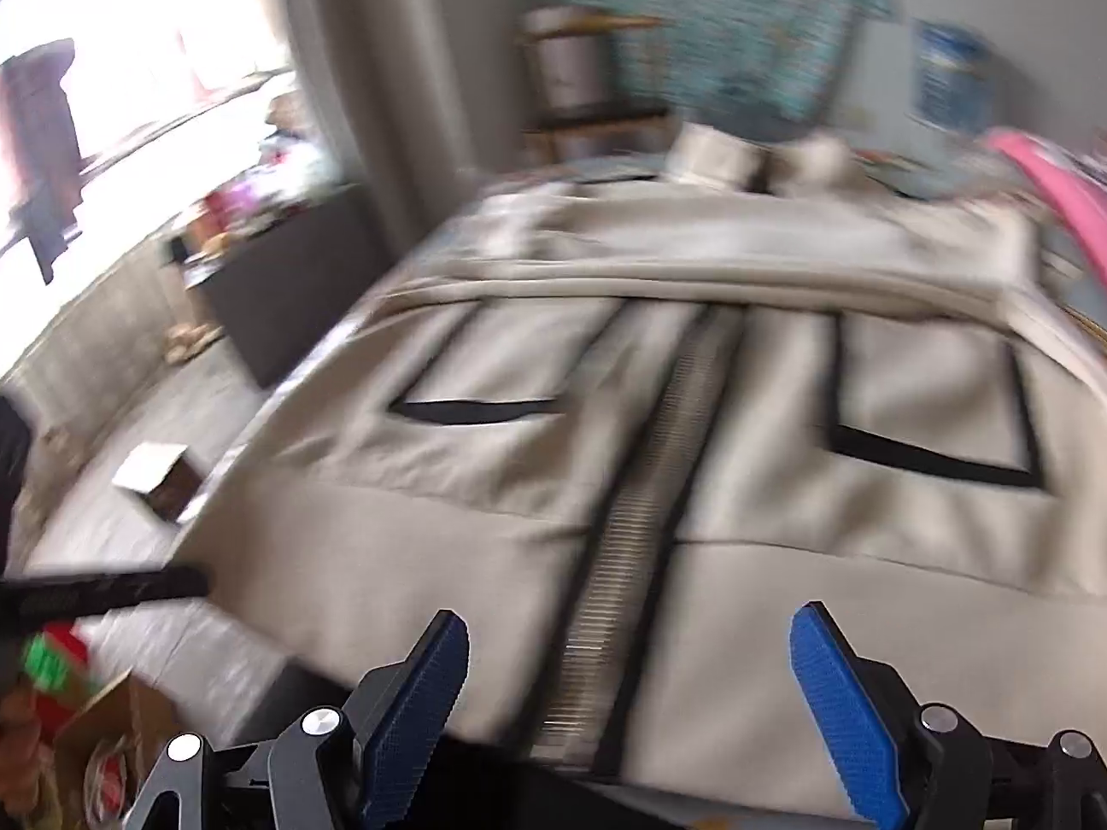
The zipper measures 2.4 cm across.
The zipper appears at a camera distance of 17.1 cm.
